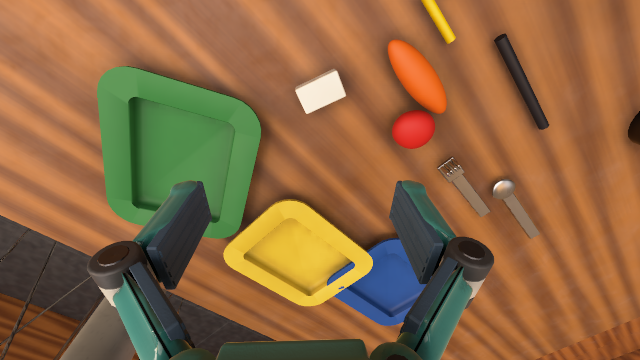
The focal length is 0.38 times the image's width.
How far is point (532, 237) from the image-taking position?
0.438 m

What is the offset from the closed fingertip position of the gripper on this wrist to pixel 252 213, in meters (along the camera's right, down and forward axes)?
(-0.091, 0.040, 0.247)

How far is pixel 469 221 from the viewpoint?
1.376ft

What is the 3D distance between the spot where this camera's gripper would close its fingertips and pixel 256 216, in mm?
268

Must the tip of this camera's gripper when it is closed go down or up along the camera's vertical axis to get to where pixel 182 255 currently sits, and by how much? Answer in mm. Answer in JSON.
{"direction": "down", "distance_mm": 21}

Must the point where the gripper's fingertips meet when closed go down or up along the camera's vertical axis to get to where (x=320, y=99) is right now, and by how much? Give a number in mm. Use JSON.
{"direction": "up", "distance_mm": 100}

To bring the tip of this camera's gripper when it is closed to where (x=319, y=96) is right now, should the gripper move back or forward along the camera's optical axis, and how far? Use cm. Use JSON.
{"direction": "forward", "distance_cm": 14.9}

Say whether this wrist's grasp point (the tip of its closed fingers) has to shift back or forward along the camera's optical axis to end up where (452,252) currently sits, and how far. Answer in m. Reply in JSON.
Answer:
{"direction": "back", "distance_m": 0.045}

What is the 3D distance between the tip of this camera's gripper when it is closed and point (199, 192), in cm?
5.0

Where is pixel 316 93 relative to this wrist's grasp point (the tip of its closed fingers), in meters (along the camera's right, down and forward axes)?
(0.006, -0.105, 0.147)

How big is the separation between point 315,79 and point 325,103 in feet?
0.090

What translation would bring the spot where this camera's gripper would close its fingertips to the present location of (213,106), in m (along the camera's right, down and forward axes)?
(-0.107, -0.090, 0.145)

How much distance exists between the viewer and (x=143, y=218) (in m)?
0.350

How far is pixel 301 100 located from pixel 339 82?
0.150 ft

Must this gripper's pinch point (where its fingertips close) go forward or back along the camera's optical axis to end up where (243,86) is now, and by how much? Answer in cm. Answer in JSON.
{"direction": "forward", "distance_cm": 15.6}

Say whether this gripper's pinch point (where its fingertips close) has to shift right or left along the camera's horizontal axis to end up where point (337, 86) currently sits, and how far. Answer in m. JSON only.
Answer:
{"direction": "right", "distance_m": 0.029}

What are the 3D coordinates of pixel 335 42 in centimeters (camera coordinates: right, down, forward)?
(1.7, -14.7, 27.5)

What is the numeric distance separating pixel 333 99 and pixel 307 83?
3.3cm

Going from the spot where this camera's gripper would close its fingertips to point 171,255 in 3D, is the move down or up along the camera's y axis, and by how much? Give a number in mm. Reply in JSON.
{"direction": "down", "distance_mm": 19}

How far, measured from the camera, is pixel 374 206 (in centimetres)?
39.1
